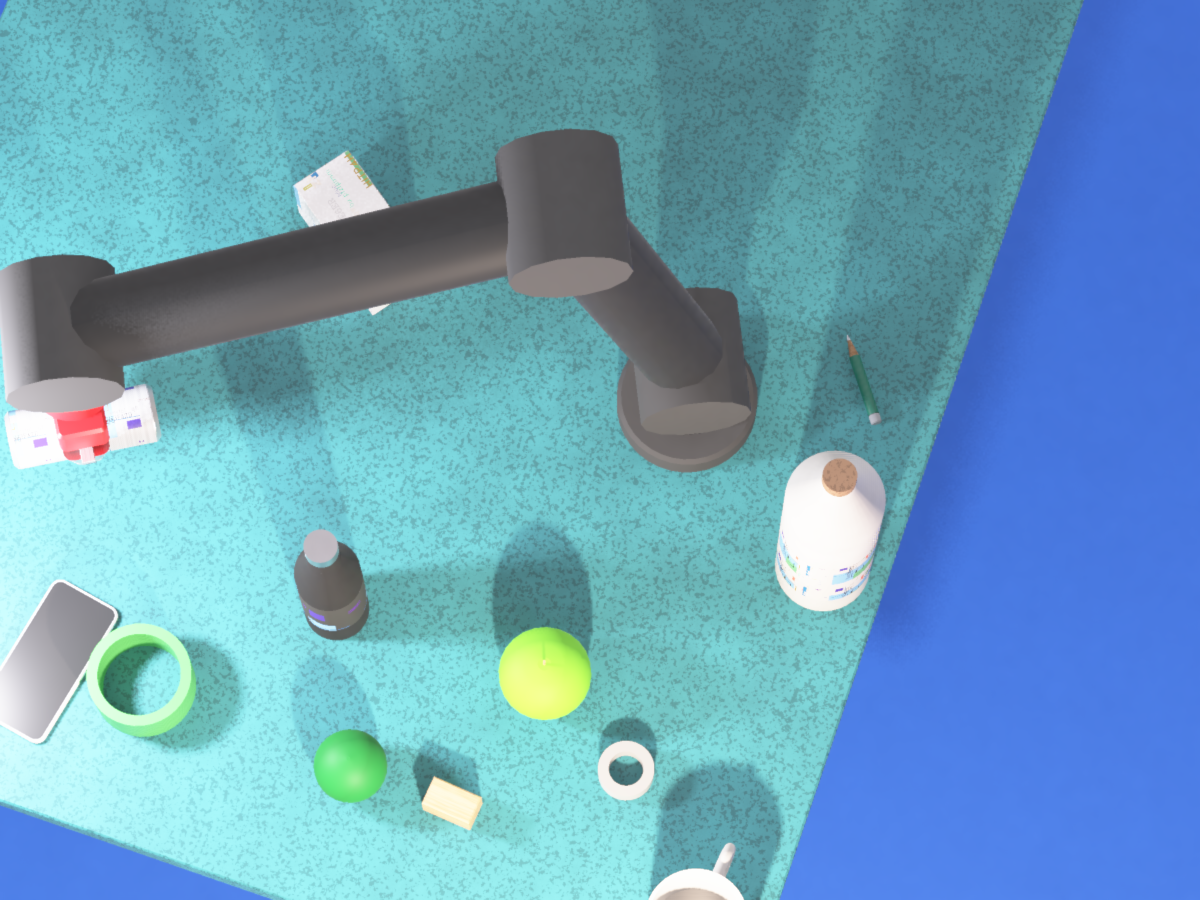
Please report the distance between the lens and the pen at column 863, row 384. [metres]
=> 4.0 metres.
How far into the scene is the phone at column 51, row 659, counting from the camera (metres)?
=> 3.9 metres.
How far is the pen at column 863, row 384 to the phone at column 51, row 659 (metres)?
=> 0.8 metres.
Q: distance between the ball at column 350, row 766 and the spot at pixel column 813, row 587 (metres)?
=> 0.4 metres.
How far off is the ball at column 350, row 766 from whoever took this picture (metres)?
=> 3.8 metres.
